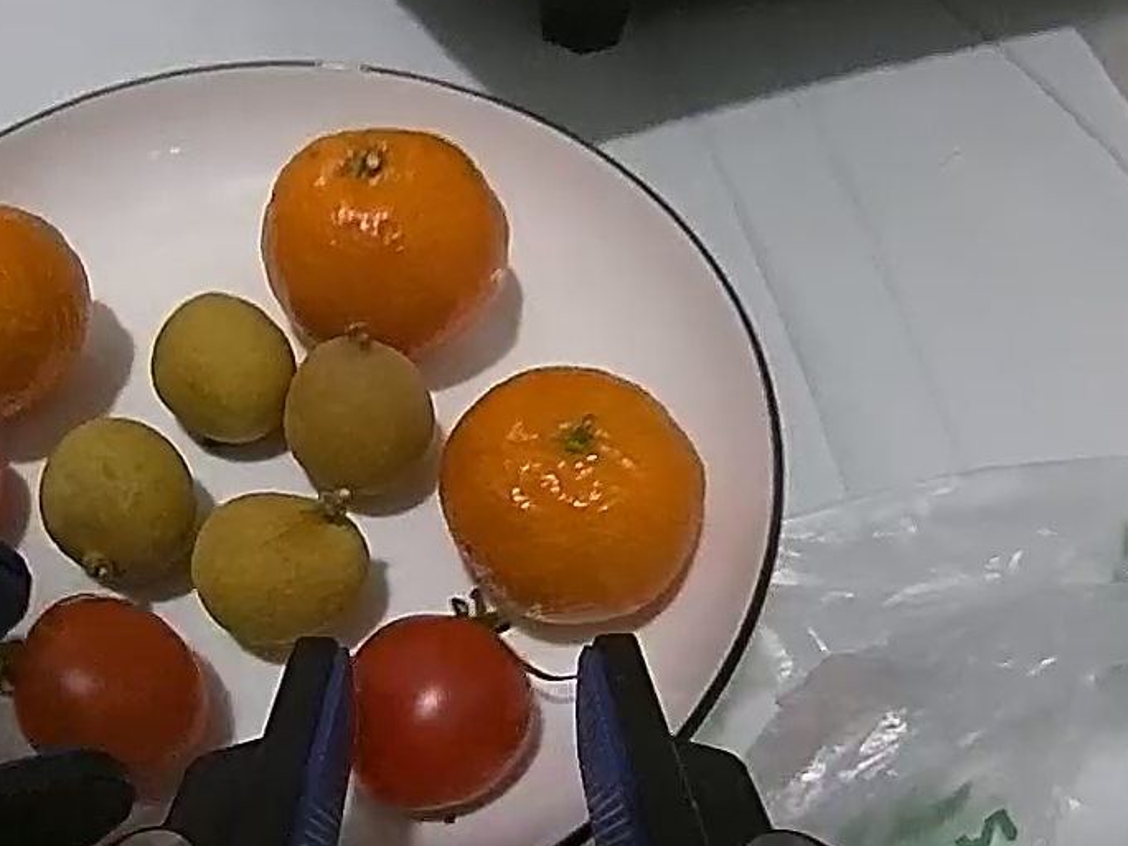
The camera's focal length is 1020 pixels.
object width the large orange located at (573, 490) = 4 cm
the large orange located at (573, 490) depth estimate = 14 cm
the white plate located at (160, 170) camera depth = 21 cm
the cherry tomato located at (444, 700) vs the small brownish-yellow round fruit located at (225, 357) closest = the cherry tomato
